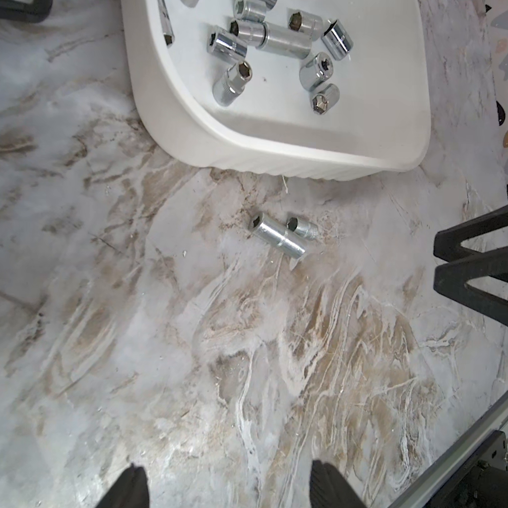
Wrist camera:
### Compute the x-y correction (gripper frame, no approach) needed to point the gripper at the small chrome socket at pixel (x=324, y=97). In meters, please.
The gripper should go 0.078 meters to the right and 0.098 meters up.

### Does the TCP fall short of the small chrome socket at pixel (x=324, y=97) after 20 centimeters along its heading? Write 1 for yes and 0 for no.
1

